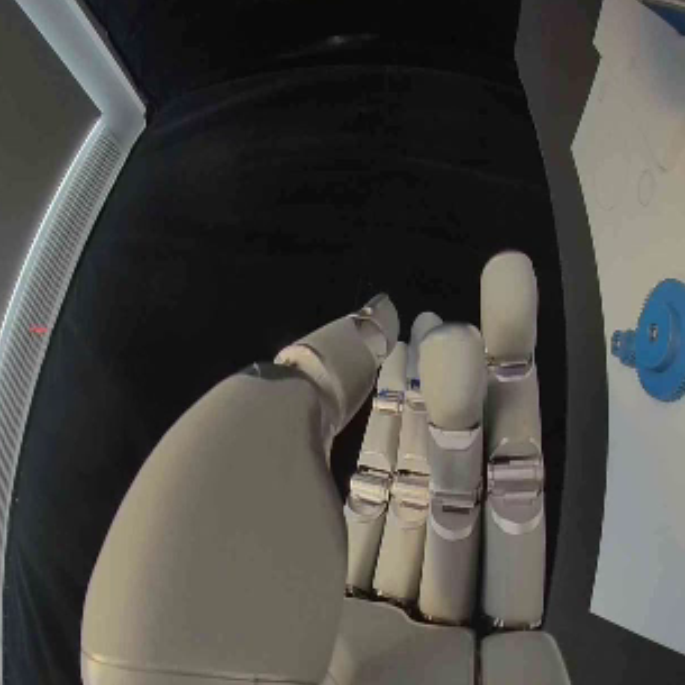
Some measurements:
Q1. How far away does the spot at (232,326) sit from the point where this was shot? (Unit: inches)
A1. 28.5 in

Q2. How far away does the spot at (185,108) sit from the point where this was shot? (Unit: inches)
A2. 51.3 in

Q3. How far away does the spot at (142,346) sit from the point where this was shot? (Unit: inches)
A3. 30.9 in

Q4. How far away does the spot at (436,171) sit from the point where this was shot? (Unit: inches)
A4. 29.9 in

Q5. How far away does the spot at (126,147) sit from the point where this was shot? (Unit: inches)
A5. 53.2 in

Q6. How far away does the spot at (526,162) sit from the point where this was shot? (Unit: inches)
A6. 28.3 in

